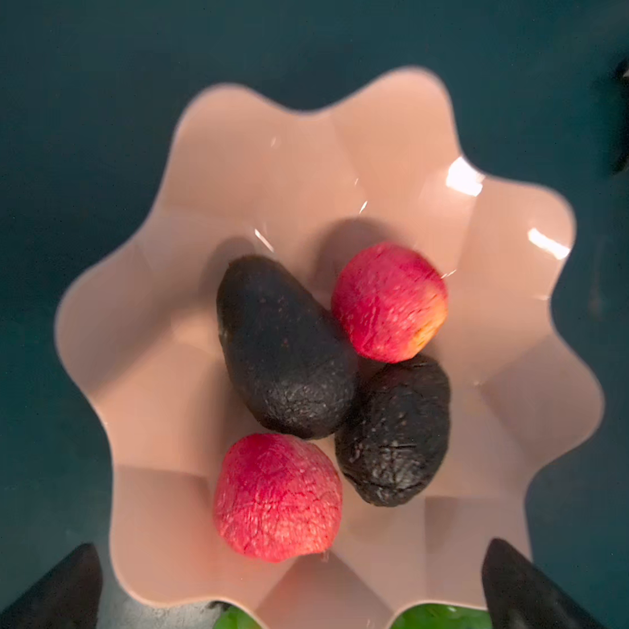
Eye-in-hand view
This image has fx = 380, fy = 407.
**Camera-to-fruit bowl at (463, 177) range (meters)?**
It's 0.195 meters away.

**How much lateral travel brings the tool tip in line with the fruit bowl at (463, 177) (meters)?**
About 0.090 meters to the right, I think.

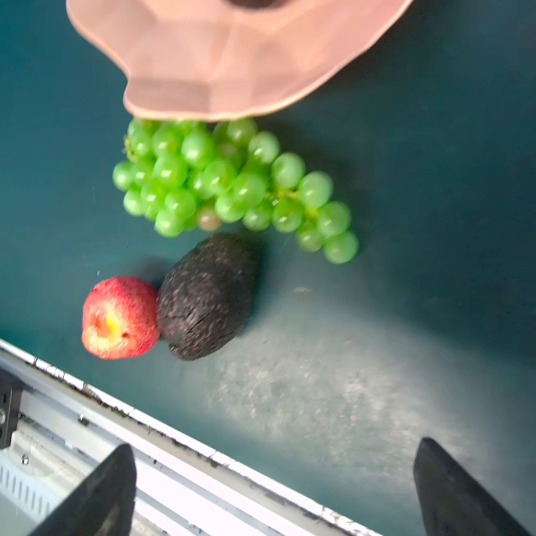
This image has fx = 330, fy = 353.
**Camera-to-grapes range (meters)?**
It's 0.185 meters away.

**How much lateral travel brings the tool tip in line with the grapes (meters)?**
About 0.018 meters to the left, I think.

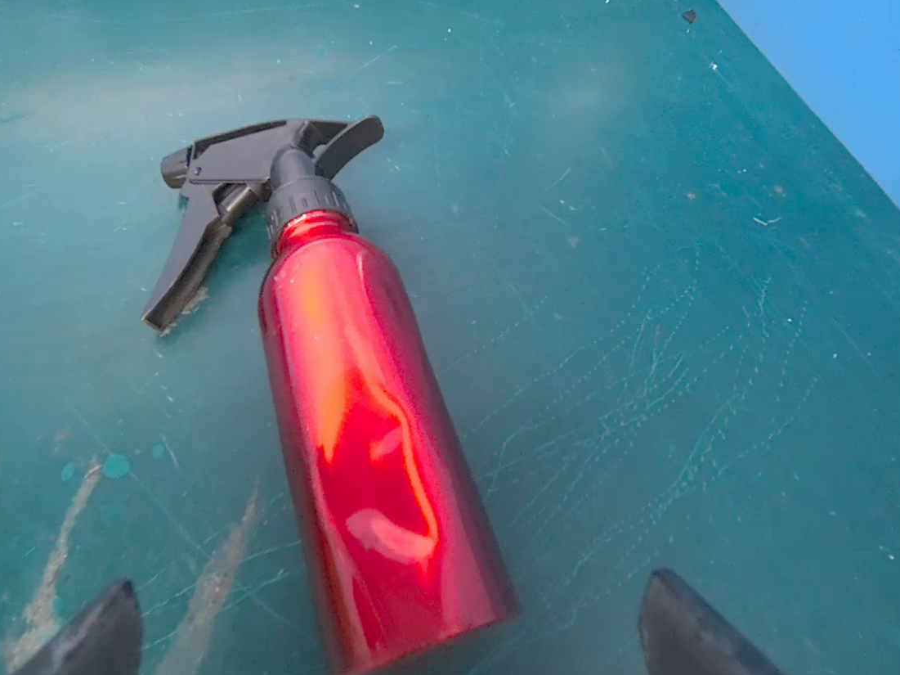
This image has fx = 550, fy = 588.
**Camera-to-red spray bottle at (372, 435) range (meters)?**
It's 0.138 meters away.

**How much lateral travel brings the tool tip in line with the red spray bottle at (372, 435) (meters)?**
About 0.001 meters to the right, I think.

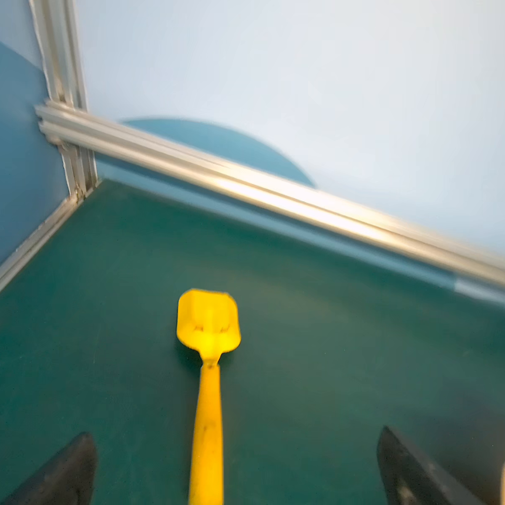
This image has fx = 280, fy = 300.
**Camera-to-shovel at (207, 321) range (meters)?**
It's 0.285 meters away.

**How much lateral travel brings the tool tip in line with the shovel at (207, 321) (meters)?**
About 0.027 meters to the left, I think.

